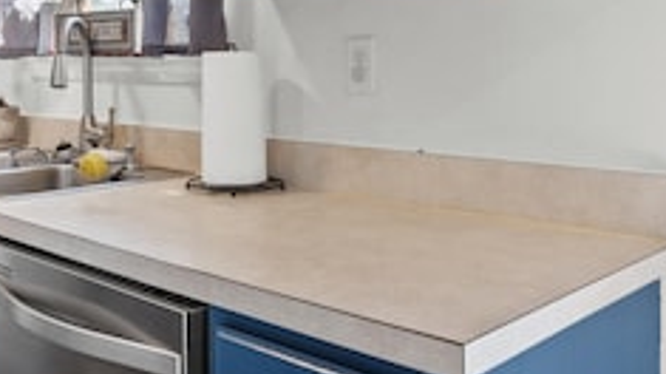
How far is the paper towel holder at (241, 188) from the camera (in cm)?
184.4
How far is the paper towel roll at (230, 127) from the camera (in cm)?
181.4
